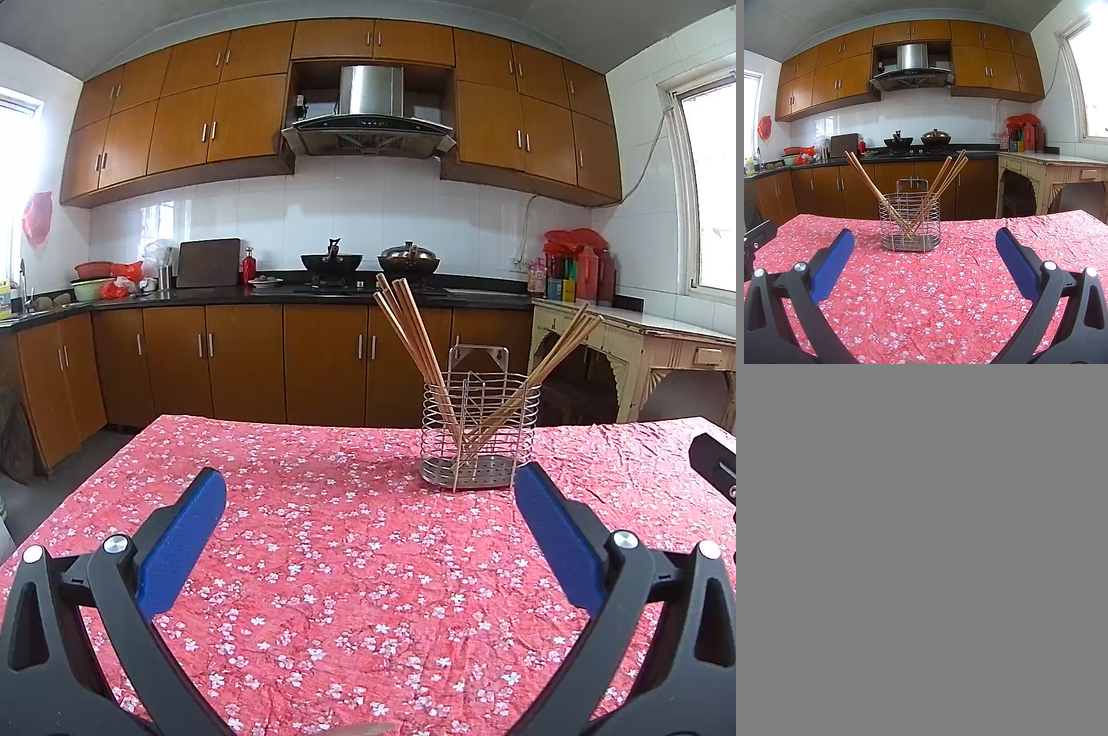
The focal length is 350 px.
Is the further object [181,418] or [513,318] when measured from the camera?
[513,318]

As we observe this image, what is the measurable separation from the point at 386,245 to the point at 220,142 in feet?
3.64

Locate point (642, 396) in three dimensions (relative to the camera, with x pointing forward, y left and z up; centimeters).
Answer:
(78.0, -79.2, -8.3)

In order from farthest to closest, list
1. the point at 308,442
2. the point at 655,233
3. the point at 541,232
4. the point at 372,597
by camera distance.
the point at 541,232 > the point at 655,233 > the point at 308,442 > the point at 372,597

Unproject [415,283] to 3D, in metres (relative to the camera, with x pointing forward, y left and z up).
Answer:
(1.719, -0.238, 0.427)

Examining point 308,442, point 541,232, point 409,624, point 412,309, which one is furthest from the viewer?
point 541,232

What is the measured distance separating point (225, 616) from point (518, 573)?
0.25 m

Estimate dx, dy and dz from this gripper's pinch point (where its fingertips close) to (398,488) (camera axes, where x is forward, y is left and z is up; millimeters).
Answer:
(262, -33, -106)

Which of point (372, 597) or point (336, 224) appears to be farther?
point (336, 224)

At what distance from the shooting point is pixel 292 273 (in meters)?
1.94

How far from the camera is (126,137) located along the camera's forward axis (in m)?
1.34

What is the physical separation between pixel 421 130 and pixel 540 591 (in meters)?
1.76

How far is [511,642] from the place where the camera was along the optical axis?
0.598 feet

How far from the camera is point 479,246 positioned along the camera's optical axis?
194.4 centimetres

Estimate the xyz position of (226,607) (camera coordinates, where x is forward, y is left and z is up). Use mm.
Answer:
(209, 111, -186)

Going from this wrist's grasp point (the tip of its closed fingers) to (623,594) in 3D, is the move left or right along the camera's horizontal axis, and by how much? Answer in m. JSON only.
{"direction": "right", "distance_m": 0.048}

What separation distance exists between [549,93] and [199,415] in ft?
8.63

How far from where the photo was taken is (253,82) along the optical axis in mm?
1314

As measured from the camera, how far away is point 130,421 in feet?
5.24

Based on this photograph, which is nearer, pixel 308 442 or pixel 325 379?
pixel 308 442

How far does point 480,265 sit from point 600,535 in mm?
2118

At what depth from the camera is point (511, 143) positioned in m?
1.44

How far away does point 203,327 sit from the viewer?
4.815ft

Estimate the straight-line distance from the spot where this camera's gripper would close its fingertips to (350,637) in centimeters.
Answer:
17.3

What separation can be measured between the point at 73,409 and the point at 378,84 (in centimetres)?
229.5

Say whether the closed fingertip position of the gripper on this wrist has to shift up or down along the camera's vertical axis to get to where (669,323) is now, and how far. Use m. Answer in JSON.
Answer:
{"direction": "up", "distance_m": 0.192}

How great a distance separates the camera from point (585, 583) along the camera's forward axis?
0.187ft
